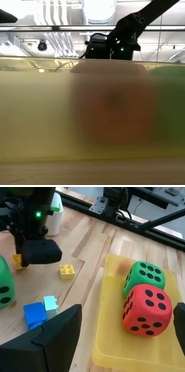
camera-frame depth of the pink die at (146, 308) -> 29.3 centimeters
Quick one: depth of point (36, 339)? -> 6.5 centimeters
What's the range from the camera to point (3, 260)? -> 30.8 centimeters
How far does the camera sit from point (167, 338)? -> 35.3 centimeters
